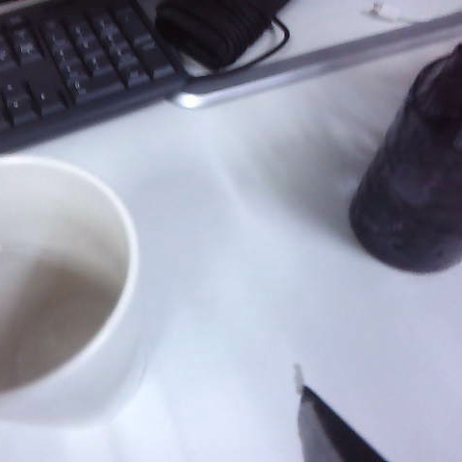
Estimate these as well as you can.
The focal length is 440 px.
The horizontal and vertical correction to target the black keyboard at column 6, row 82 is eleven centimetres left and two centimetres up.
Along the gripper's pointing direction, the black keyboard lies ahead of the fingertips by twenty-six centimetres.
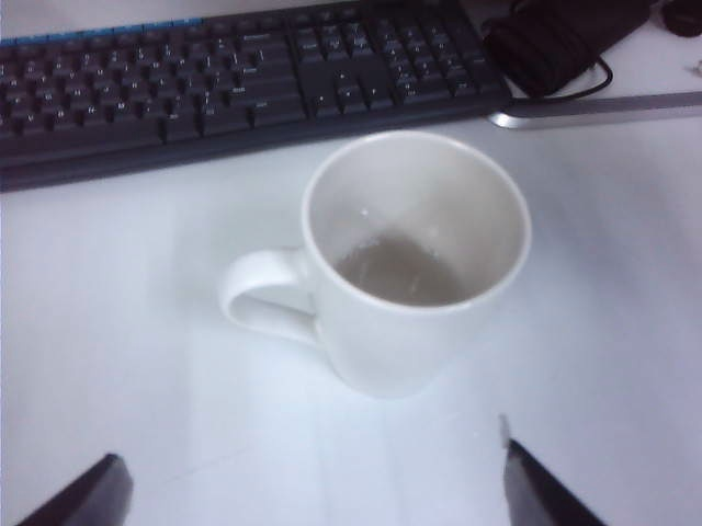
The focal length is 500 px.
The horizontal and vertical correction to target the black keyboard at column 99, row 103 is seventeen centimetres left and one centimetre up.
Along the gripper's pointing direction, the black keyboard lies ahead of the fingertips by twenty-nine centimetres.
